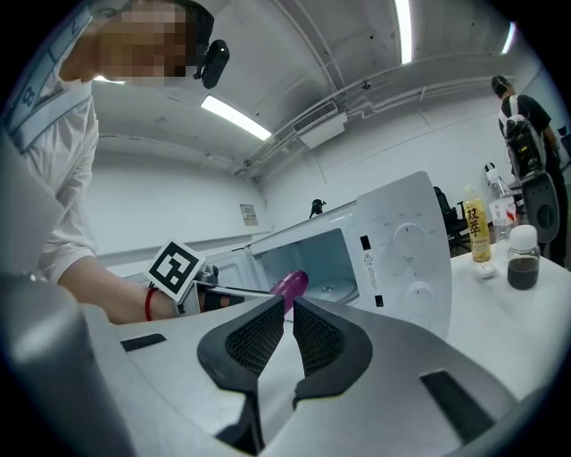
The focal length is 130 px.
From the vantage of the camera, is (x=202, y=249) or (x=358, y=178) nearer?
(x=202, y=249)

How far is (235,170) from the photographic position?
2.794 m

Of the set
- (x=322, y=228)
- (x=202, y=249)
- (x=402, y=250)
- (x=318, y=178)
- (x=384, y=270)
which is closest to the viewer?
(x=402, y=250)

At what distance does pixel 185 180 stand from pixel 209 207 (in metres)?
0.663

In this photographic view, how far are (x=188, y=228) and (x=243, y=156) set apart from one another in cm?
192.6

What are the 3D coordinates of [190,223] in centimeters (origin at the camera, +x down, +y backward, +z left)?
(-10.3, -194.7, 157.0)

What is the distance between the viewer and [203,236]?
6.822 ft

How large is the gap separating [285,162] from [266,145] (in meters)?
0.681

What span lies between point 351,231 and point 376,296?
0.384 ft

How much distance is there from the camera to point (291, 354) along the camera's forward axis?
9.33 inches

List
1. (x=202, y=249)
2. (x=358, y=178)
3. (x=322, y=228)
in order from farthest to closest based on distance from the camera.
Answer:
(x=358, y=178)
(x=202, y=249)
(x=322, y=228)

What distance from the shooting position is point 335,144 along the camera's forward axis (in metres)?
2.521

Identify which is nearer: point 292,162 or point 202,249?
point 202,249

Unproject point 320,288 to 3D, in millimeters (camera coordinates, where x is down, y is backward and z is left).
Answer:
(192, -412, -112)

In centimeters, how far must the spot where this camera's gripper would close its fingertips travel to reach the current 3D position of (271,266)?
36.1

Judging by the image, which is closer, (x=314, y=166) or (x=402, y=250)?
(x=402, y=250)

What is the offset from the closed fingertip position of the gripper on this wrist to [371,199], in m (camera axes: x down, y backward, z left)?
(-0.091, -0.045, -0.114)

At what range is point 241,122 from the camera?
1.547 meters

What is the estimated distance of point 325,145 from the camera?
2628mm

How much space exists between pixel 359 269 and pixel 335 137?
10.552ft

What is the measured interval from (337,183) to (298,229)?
2732 millimetres

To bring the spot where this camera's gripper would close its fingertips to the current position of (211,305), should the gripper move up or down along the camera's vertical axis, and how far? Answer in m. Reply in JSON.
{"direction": "down", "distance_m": 0.043}

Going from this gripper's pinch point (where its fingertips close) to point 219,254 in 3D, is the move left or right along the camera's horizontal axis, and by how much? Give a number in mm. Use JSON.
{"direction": "left", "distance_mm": 169}

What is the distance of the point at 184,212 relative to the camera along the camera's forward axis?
1.899 metres

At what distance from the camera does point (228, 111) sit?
1.302m

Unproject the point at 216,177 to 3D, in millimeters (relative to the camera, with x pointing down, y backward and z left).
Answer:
(-1113, -2565, 1476)

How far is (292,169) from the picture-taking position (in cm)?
308.3
